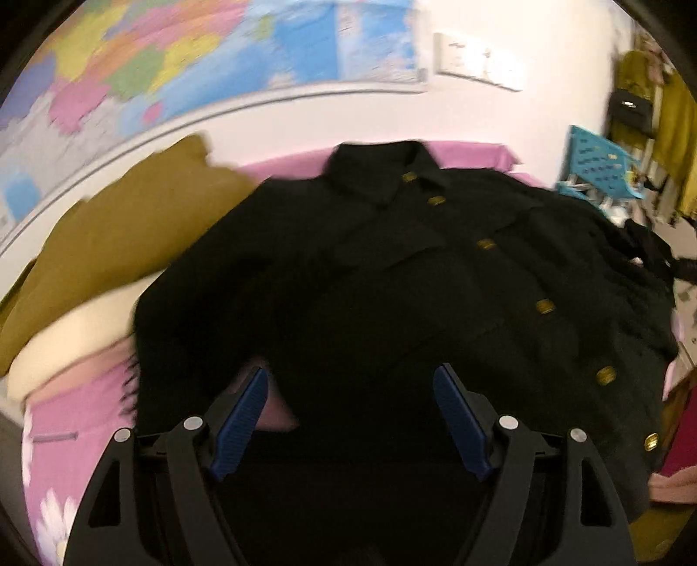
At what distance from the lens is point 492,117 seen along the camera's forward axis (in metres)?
0.409

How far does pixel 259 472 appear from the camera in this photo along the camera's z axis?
113mm

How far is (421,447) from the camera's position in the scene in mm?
123

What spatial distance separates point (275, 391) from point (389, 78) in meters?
0.458

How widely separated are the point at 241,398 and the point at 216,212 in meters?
0.166

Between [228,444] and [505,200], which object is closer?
[228,444]

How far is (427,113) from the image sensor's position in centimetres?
38.1

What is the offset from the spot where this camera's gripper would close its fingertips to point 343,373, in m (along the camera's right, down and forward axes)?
(-0.001, 0.010, 0.022)

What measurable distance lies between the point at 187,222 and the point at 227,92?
25.5 centimetres

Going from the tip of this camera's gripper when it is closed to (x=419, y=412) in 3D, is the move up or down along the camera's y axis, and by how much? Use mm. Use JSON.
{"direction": "down", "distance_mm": 29}

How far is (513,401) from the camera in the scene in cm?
12.2

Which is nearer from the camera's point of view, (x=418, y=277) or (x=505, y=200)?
(x=418, y=277)

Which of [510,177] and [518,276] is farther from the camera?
[510,177]

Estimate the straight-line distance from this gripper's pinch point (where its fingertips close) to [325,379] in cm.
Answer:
2.7

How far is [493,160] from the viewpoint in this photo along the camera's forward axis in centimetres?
47.3

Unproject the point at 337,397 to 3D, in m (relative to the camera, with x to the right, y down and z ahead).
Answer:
(-0.005, 0.057, 0.144)

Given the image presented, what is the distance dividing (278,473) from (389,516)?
62mm

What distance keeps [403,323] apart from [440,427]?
69 millimetres

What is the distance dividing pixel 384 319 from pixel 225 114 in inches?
14.41

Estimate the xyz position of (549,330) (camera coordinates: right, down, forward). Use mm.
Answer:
(148, 24, 151)

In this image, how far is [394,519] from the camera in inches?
3.78

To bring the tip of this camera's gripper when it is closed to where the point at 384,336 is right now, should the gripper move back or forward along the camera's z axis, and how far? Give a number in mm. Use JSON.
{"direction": "forward", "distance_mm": 32}

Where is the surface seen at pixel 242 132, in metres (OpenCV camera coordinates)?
(-0.155, -0.248, 0.322)

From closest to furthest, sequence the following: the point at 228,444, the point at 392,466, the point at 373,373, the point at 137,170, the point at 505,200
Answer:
1. the point at 228,444
2. the point at 392,466
3. the point at 373,373
4. the point at 137,170
5. the point at 505,200

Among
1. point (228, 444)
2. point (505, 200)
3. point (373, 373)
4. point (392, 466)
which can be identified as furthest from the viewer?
point (505, 200)

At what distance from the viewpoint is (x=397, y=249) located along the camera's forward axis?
22.5 cm

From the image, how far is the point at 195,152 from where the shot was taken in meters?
0.235
